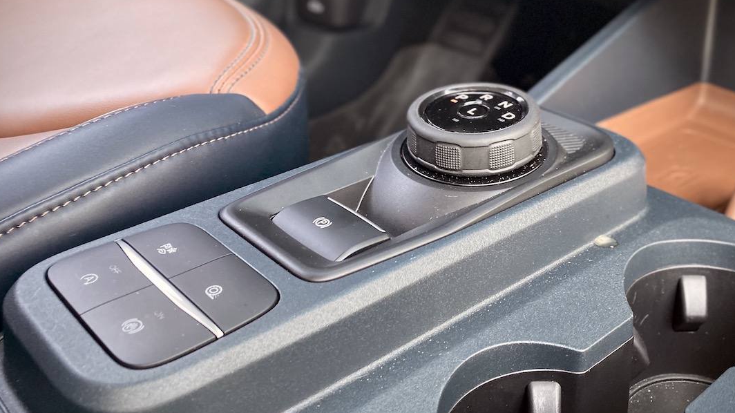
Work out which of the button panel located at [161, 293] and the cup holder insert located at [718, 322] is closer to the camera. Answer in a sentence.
Between the button panel located at [161, 293] and the cup holder insert located at [718, 322], the lens is nearest to the button panel.
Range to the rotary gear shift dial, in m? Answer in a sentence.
Looking through the camera, the rotary gear shift dial is about 0.495 m away.
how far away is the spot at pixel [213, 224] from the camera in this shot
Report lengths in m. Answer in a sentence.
The picture puts the spot at pixel [213, 224] at a depth of 0.482 m.
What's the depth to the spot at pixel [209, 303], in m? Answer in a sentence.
The spot at pixel [209, 303] appears at a camera distance of 0.431 m.
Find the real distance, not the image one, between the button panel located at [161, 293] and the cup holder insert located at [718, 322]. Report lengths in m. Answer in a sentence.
The direct distance between the button panel located at [161, 293] and the cup holder insert located at [718, 322] works out to 0.250 m.
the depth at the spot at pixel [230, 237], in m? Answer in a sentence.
From the viewpoint of this photo, the spot at pixel [230, 237] is 0.474 m away.
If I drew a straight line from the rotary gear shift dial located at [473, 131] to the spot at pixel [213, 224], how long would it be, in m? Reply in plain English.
Straight-line distance, the rotary gear shift dial located at [473, 131] to the spot at pixel [213, 224]: 0.111 m.
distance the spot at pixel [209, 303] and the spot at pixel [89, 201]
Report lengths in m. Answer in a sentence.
The spot at pixel [209, 303] and the spot at pixel [89, 201] are 0.094 m apart.
